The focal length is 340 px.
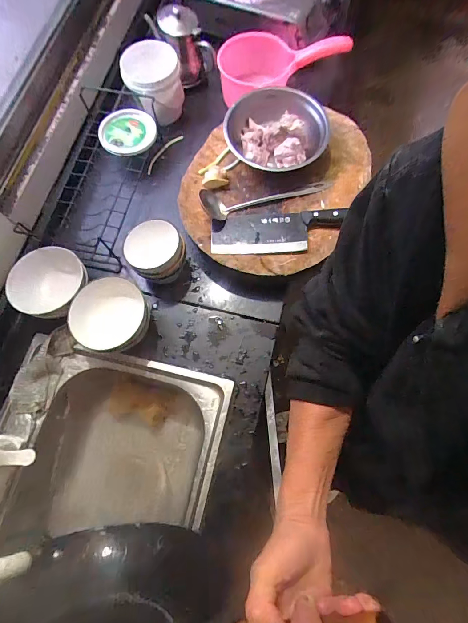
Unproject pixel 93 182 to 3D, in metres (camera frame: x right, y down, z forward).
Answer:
(-0.297, -0.271, 0.715)

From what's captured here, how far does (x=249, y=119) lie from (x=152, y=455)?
0.762 meters

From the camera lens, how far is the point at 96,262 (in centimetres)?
70.2

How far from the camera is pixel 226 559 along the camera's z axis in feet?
1.879

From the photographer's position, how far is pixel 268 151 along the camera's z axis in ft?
2.194

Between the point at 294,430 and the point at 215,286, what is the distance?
39.2 centimetres

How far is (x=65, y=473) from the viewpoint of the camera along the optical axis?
0.699m

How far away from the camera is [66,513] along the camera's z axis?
68.4 cm

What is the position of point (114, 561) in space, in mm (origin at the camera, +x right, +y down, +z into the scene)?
(-191, 402, 544)

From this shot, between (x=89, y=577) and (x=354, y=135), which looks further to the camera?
(x=354, y=135)

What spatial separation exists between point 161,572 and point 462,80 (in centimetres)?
216.1

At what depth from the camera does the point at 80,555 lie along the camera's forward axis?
538 mm

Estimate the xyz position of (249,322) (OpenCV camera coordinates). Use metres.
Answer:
(0.032, 0.023, 0.679)

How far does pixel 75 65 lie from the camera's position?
0.727 meters

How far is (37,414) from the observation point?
2.072 ft

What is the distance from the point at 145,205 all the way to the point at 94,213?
0.111 meters

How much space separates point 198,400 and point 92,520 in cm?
35.4

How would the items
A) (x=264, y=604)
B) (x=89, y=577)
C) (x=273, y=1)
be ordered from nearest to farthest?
(x=264, y=604), (x=89, y=577), (x=273, y=1)

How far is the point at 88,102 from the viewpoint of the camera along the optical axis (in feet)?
2.308

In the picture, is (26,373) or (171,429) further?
(171,429)

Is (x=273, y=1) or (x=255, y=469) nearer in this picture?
(x=255, y=469)

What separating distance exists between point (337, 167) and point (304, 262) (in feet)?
0.676

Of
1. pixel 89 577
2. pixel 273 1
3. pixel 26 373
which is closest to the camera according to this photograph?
pixel 89 577
